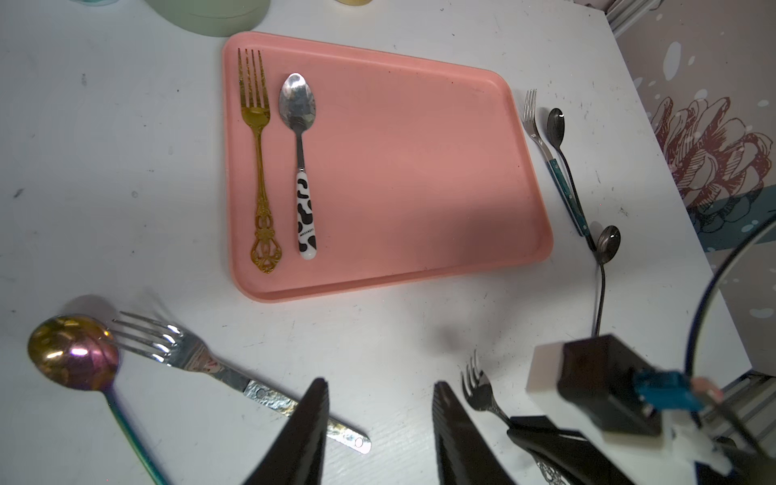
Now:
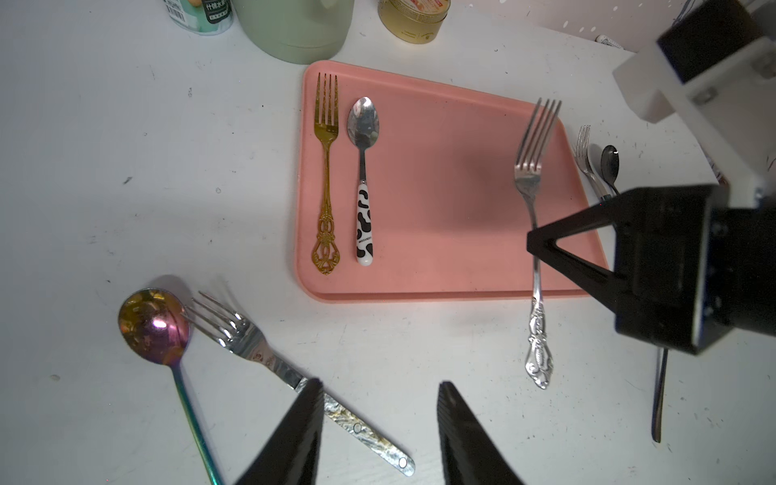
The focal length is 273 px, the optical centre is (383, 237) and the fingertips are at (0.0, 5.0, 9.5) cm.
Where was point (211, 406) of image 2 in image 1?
[153, 423]
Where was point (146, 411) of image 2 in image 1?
[80, 439]
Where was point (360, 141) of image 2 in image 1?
[295, 124]
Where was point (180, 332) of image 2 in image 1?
[107, 355]
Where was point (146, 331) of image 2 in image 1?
[63, 362]
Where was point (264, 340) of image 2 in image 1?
[207, 349]
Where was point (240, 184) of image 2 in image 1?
[160, 184]
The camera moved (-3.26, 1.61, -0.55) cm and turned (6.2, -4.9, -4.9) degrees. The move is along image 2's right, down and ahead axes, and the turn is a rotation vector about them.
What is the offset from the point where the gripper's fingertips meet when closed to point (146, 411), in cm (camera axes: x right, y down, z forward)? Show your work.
Same point in image 1: (80, 439)
Lens distortion: small
With the camera's turn undone = (80, 439) rotated by (-6.2, 4.9, 4.9) degrees = (90, 440)
Shift in x = 90 - 146 = -56 px
Pixels from centre = 90 - 383 = -293 px
Depth = (focal length · move right - pixels from centre · move ahead) / shift = (273 · (-3.26) - (-293) · (-0.55)) / (-56) = (-889.98 - 161.15) / (-56) = -1051.13 / (-56) = 18.8 cm
Right of the camera ≈ -16.4 cm
Down from the camera ≈ 11.3 cm
Offset = (right, down, depth) - fingertips = (-16.4, 11.3, 18.8) - (0.0, 5.0, 9.5) = (-16.4, 6.3, 9.3) cm
Between the fingers? no
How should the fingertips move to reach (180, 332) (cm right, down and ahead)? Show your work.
Same point in image 1: (107, 355)
Lens distortion: small
With the camera's turn undone = (107, 355) rotated by (-6.2, 4.9, 4.9) degrees = (130, 358)
Shift in x = 130 - 180 = -50 px
Pixels from centre = 130 - 383 = -253 px
Depth = (focal length · move right - pixels from centre · move ahead) / shift = (273 · (-3.26) - (-253) · (-0.55)) / (-50) = (-889.98 - 139.15) / (-50) = -1029.13 / (-50) = 20.6 cm
Right of the camera ≈ -15.4 cm
Down from the camera ≈ 6.8 cm
Offset = (right, down, depth) - fingertips = (-15.4, 6.8, 20.6) - (0.0, 5.0, 9.5) = (-15.4, 1.8, 11.1) cm
Between the fingers? no
